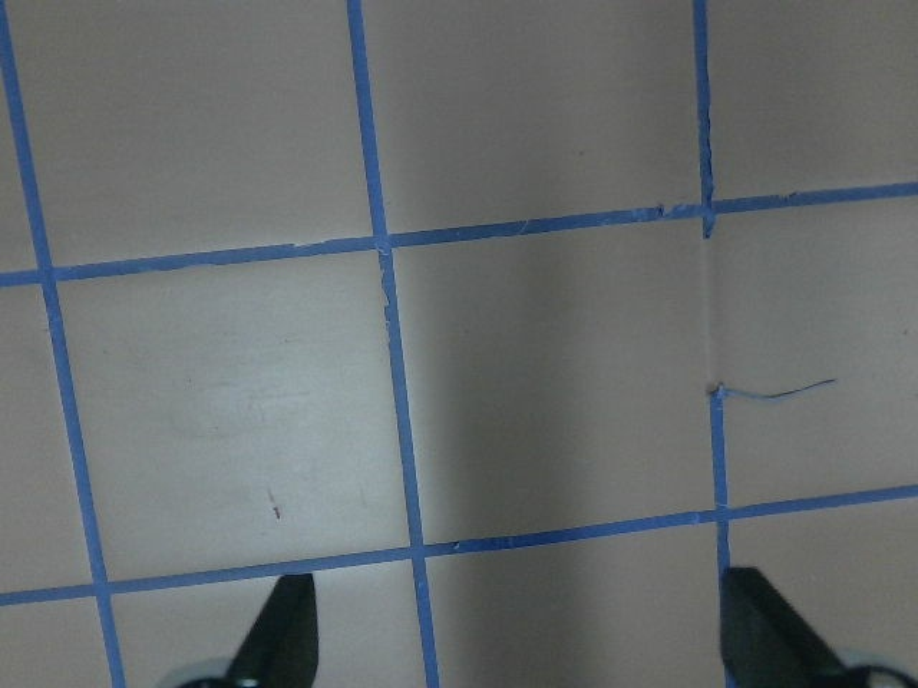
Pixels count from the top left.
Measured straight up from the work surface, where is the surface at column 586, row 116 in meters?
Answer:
0.000 m
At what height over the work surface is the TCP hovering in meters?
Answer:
0.343 m
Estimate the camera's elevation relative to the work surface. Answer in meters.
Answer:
0.493 m
